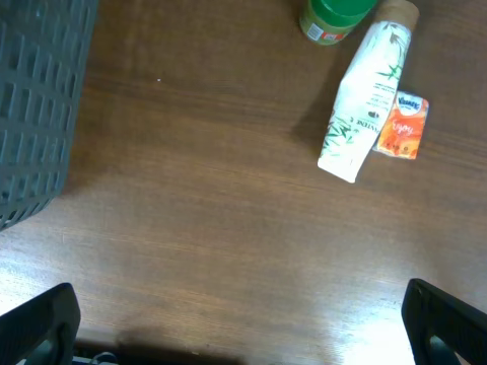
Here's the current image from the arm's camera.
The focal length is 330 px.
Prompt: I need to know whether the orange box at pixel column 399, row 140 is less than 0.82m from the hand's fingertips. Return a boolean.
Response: true

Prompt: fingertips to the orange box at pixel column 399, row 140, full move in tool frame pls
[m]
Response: right by 0.189m / down by 0.057m / forward by 0.312m

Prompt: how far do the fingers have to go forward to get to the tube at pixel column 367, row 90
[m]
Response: 0.326m

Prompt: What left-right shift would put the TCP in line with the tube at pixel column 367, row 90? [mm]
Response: right by 146mm

